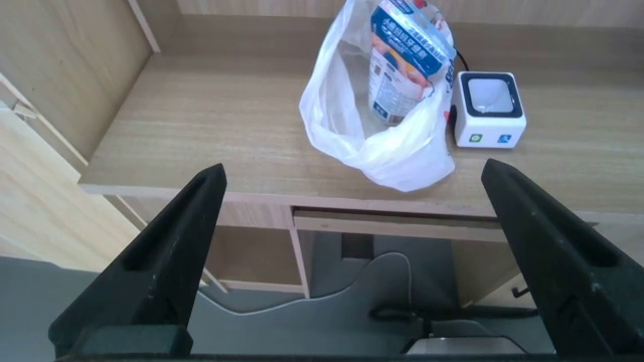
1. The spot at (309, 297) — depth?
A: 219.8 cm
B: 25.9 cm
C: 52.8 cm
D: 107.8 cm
D
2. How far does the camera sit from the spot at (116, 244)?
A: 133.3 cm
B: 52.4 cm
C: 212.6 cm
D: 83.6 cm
D
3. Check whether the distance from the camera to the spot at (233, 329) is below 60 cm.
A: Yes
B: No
B
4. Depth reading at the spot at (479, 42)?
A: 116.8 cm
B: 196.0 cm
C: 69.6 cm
C
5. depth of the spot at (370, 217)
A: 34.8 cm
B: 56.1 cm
B
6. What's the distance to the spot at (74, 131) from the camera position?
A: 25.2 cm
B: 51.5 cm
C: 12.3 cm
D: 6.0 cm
B
